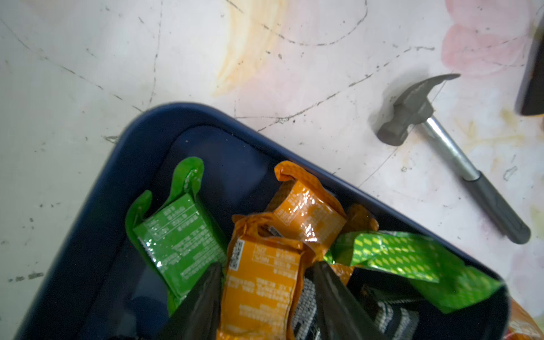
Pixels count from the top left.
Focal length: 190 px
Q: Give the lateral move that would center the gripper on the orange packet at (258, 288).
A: 0.004m left
